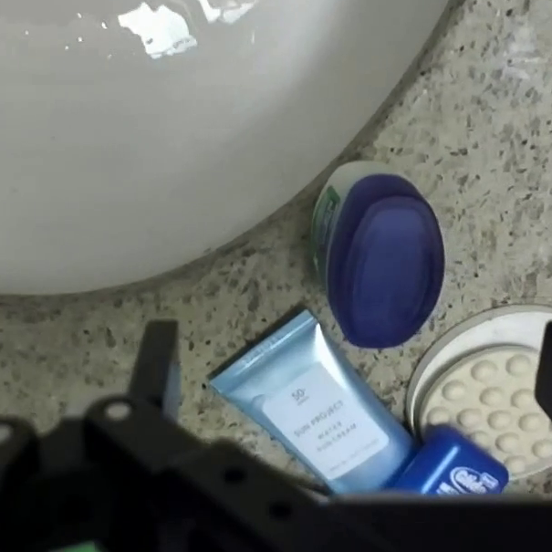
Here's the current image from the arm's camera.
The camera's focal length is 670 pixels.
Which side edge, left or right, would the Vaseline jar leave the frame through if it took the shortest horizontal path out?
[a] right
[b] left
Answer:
[a] right
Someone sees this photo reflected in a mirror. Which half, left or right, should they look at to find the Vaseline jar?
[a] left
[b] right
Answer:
[a] left
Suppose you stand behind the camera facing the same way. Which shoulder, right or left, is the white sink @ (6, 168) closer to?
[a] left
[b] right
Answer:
[a] left
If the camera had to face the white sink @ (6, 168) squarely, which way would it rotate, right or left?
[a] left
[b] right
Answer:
[a] left
